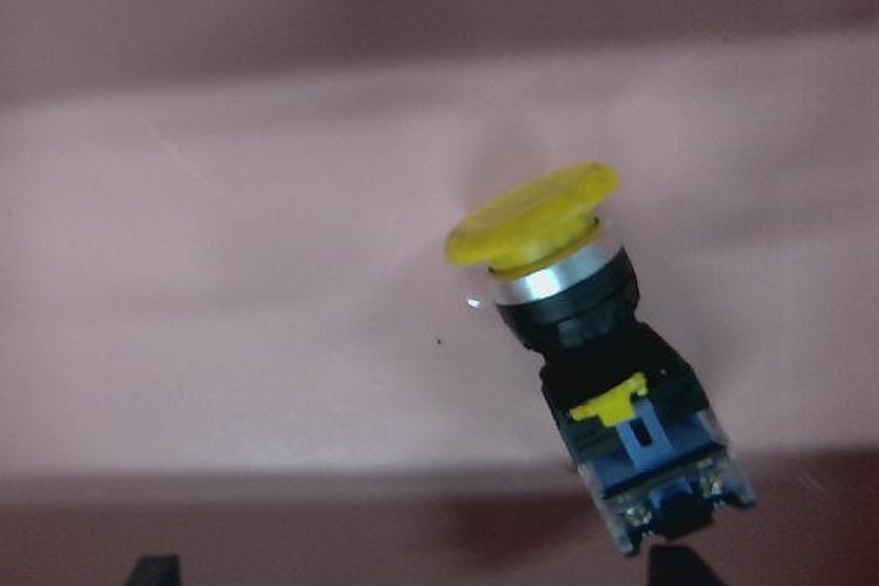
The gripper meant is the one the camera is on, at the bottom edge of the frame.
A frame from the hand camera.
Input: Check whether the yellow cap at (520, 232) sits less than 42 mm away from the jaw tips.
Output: No.
